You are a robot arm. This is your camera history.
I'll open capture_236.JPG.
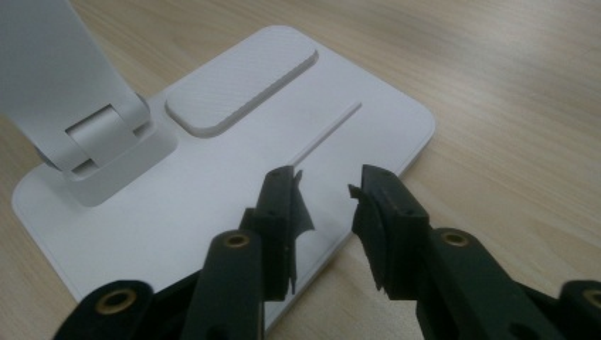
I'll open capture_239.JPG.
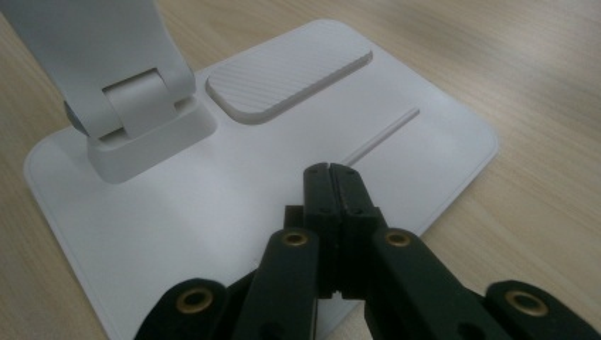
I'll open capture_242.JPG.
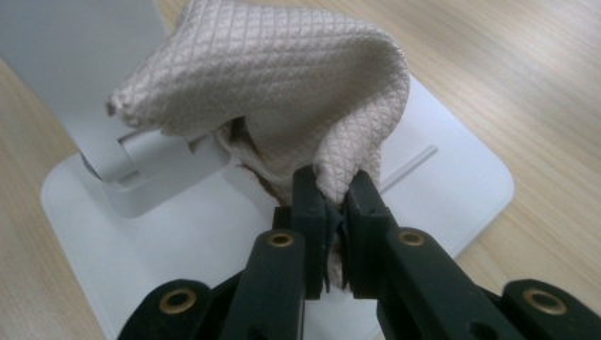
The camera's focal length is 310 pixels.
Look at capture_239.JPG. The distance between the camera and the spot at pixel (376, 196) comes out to 11.9 cm.
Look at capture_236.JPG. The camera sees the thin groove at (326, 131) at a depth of 15.1 cm.
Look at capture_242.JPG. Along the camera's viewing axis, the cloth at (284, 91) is 6.9 cm out.
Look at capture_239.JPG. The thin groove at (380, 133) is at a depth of 13.6 cm.
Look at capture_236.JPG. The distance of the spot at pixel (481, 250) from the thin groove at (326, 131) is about 9.7 cm.
